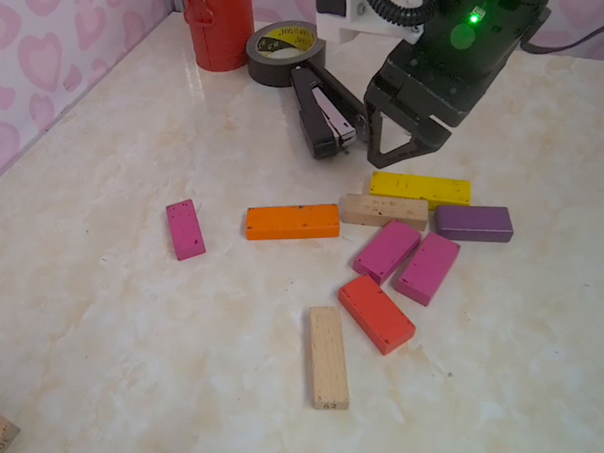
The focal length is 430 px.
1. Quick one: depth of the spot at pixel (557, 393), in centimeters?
32.9 cm
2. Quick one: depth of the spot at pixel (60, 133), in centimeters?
54.4 cm
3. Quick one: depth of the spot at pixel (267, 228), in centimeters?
41.0 cm
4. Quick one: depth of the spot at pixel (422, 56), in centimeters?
30.6 cm
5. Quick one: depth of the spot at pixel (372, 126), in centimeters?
34.0 cm
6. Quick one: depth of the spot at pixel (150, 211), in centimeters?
45.0 cm
